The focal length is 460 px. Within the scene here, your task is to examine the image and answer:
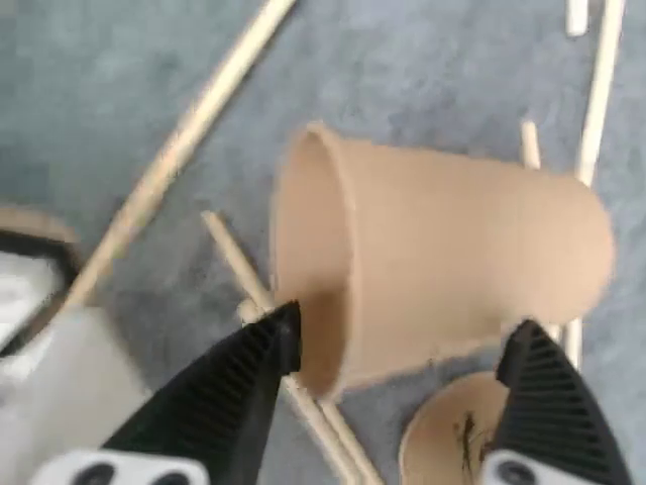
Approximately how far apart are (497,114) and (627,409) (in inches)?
7.99

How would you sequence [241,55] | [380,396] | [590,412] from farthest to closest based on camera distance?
[380,396]
[241,55]
[590,412]

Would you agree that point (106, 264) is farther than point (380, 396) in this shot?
No

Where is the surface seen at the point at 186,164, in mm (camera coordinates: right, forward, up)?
(-43, 149, 24)

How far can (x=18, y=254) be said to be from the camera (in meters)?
0.14

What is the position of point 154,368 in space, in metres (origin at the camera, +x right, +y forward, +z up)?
(-0.061, 0.171, -0.048)

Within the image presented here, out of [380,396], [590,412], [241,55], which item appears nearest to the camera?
[590,412]

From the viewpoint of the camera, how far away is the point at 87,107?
0.14 metres

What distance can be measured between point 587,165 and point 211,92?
154 millimetres

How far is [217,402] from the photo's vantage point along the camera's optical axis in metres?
0.09

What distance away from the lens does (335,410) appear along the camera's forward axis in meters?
0.20

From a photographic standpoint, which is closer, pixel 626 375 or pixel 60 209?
pixel 60 209

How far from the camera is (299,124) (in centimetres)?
15.5

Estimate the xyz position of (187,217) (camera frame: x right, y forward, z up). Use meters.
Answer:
(-0.045, 0.155, 0.007)

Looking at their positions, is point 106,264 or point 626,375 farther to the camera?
point 626,375

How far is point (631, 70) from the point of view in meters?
0.18

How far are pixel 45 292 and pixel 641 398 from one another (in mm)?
306

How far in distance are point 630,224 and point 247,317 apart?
17.8cm

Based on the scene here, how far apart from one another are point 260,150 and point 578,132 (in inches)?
5.09

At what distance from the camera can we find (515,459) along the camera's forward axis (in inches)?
2.95

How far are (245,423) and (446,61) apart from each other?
0.14m

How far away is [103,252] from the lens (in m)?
0.15

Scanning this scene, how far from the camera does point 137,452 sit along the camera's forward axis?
79 millimetres
